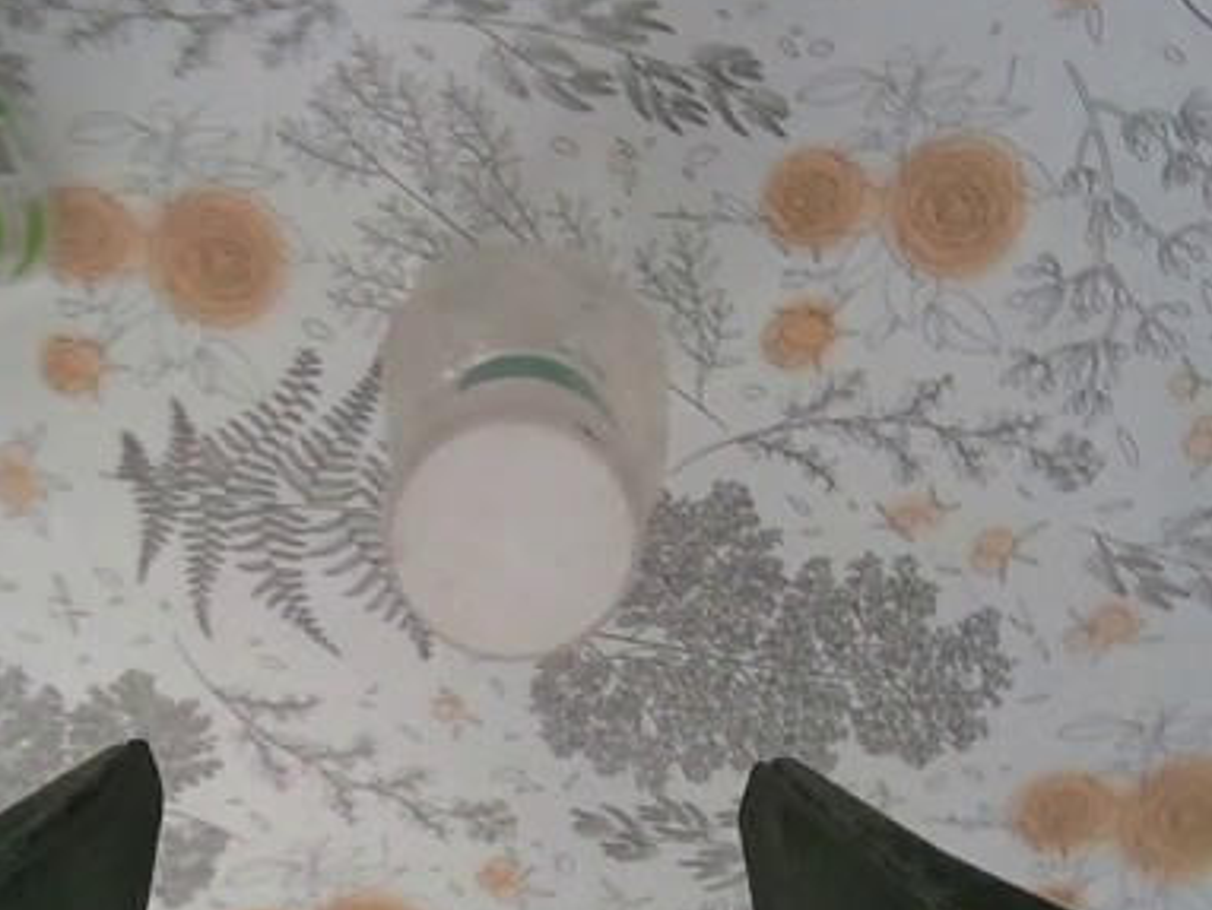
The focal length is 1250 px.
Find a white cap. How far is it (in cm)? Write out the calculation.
Pixel: (512, 521)
Endpoints: (401, 591), (620, 482)
Apparent size = √((620 − 401)² + (591 − 482)²) = 245 px
True size ≈ 3.7 cm
Distance from the camera = focal length × true size ÷ apparent size = 1250 × 3.7 ÷ 245 = 18.9 cm
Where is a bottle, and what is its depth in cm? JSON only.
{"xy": [528, 413], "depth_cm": 18.0}
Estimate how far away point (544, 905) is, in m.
0.44
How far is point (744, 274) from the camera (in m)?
0.37
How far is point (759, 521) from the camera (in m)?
0.39
